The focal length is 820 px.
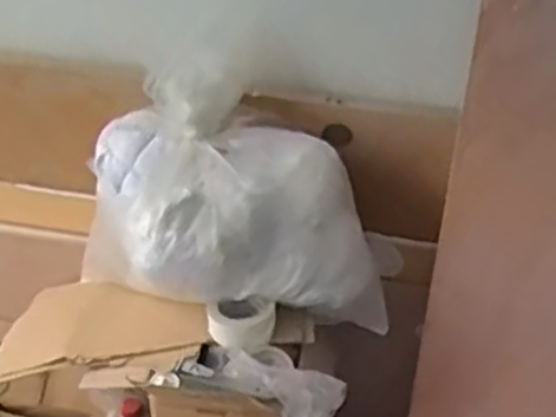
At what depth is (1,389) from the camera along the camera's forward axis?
165.9 centimetres

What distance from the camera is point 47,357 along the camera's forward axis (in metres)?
1.424

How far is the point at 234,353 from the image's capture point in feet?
4.277

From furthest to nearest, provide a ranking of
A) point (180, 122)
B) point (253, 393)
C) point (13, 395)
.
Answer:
point (13, 395)
point (180, 122)
point (253, 393)

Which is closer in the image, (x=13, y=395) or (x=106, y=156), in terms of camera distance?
(x=106, y=156)

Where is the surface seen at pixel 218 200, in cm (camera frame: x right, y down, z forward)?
(-9.2, -1.2, 128.2)

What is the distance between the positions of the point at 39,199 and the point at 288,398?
755 mm

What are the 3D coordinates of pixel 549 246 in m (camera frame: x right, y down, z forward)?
(0.477, 0.067, 1.441)

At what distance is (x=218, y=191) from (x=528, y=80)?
540 mm

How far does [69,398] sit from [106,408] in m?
0.076

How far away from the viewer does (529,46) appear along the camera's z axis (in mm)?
1348

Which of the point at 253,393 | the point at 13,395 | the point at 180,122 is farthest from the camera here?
the point at 13,395

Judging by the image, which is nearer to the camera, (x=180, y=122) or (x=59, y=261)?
(x=180, y=122)

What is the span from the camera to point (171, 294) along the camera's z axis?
132.9cm

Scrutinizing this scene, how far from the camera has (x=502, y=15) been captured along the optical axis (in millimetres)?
1327

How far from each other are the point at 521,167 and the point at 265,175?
0.446 meters

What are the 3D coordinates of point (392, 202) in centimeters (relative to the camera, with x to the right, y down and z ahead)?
(21.2, -1.0, 153.0)

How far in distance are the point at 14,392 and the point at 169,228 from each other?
649 millimetres

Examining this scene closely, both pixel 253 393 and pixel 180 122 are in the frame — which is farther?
pixel 180 122

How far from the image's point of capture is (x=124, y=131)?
146.4 cm

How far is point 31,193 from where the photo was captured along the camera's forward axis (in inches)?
67.28

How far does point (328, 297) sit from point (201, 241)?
0.237 metres

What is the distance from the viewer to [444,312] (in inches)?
57.80
